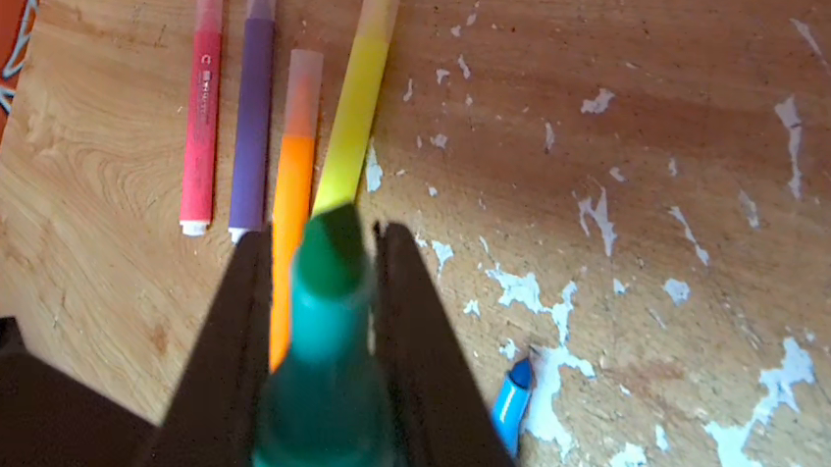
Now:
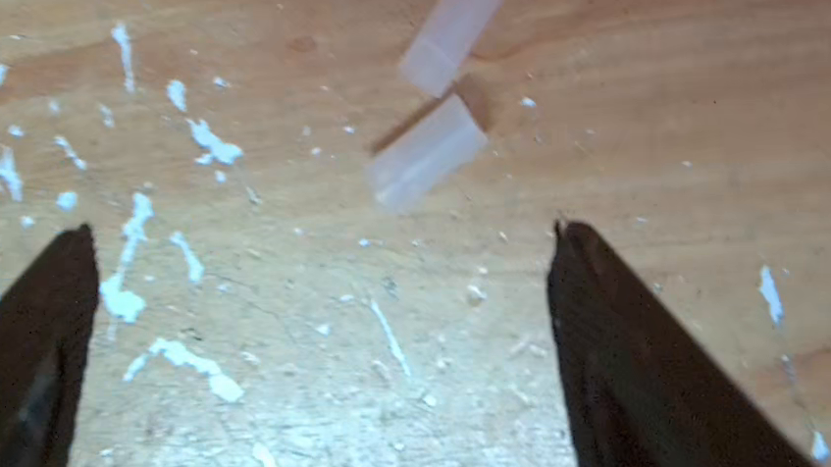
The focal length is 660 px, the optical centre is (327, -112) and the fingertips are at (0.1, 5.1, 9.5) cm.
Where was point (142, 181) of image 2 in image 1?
[801, 326]
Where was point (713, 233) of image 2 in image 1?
out of view
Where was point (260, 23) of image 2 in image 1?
out of view
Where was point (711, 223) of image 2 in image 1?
out of view
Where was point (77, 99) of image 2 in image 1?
[707, 172]
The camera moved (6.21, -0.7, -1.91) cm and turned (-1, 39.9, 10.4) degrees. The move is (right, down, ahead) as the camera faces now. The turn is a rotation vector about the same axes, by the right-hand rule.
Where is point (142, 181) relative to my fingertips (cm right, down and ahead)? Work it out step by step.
Match in image 1: (801, 326)
Lens distortion: small
With the camera's turn undone = (801, 326) rotated by (1, -39.9, -10.4) degrees = (331, 185)
Shift in x = 331 − 142 = 189 px
Pixels from centre = 331 − 327 = 4 px
Depth = (focal length × move right − pixels from centre × move ahead) ÷ shift = (660 × 6.21 − 4 × (-1.91)) ÷ 189 = (4098.6 − (-7.64)) ÷ 189 = 4106.24 ÷ 189 = 21.7 cm
Right of the camera ≈ -6.1 cm
Down from the camera ≈ 9.0 cm
From the fingertips = (right, down, depth) − fingertips = (-6.1, 9.0, 21.7) − (0.1, 5.1, 9.5) = (-6.2, 3.9, 12.2) cm
Is that point where the fingertips would close? no
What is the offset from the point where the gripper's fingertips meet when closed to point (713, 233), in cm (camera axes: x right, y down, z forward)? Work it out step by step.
Match in image 1: out of view, so can't triangulate
Estimated depth ≈ 18.3 cm
Right of the camera ≈ 10.7 cm
Down from the camera ≈ 9.0 cm
From the fingertips = (right, down, depth) − fingertips = (10.7, 9.0, 18.3) − (0.1, 5.1, 9.5) = (10.6, 3.9, 8.8) cm
Is that point where the fingertips would close? no
